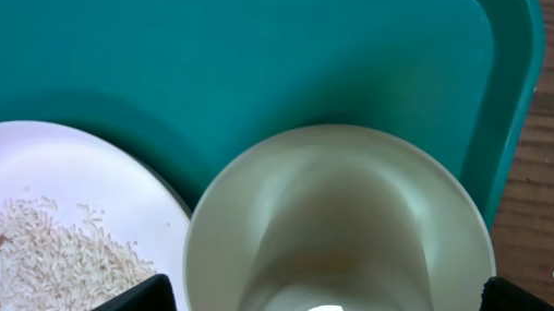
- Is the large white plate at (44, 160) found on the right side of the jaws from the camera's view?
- No.
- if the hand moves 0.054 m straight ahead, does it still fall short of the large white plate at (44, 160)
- Yes.
